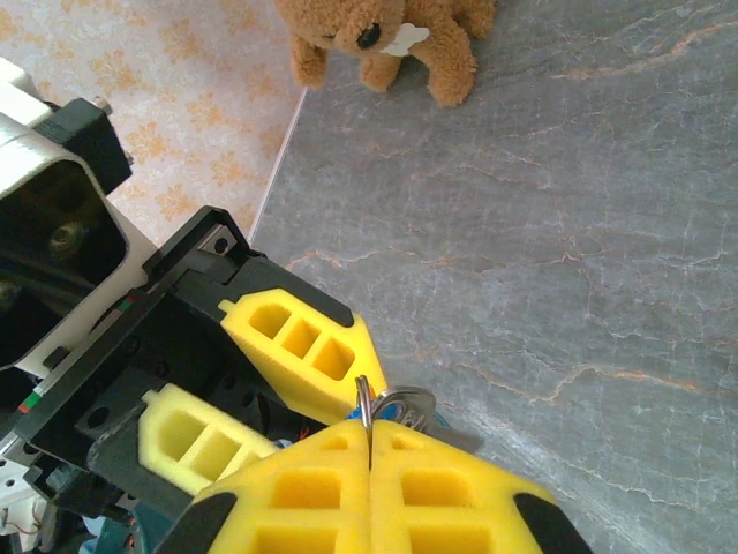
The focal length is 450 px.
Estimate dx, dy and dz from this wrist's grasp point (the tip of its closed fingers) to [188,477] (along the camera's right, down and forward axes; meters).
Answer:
(-0.045, 0.014, 0.016)

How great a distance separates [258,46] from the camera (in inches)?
26.20

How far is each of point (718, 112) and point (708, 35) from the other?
6.2 centimetres

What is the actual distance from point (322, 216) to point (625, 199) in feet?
1.187

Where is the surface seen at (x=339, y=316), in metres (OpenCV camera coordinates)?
(-0.010, 0.013, 0.138)

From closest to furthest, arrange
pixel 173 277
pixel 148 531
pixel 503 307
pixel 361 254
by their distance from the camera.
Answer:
pixel 173 277 → pixel 503 307 → pixel 361 254 → pixel 148 531

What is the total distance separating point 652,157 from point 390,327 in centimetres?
29.2

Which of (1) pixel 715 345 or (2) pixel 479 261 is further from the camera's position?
(2) pixel 479 261

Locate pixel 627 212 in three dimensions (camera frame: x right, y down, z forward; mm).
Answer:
(203, -48, 357)

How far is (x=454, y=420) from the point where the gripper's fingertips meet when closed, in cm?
36.7

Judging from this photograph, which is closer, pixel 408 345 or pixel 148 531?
pixel 408 345

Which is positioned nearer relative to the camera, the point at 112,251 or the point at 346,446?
the point at 346,446

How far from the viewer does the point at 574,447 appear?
0.362 m

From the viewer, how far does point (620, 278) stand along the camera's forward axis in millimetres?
355

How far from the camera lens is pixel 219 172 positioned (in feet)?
2.330

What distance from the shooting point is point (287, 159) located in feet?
2.179

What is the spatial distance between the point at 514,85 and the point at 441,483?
44.0cm

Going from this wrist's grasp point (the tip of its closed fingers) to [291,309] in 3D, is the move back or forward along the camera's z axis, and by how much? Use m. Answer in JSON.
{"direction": "forward", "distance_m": 0.043}

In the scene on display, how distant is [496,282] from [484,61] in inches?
9.00

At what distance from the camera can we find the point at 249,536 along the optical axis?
0.187 ft

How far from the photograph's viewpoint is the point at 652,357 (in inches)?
13.16

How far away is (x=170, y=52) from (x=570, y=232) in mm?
550

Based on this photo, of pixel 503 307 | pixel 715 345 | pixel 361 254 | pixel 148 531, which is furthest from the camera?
pixel 148 531

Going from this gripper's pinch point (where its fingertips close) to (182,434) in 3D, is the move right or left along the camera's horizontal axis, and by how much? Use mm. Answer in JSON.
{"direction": "left", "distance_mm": 51}

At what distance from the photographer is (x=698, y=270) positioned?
322 millimetres

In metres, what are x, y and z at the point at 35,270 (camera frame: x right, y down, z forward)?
(-0.076, -0.001, 0.100)

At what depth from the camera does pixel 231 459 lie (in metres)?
0.117
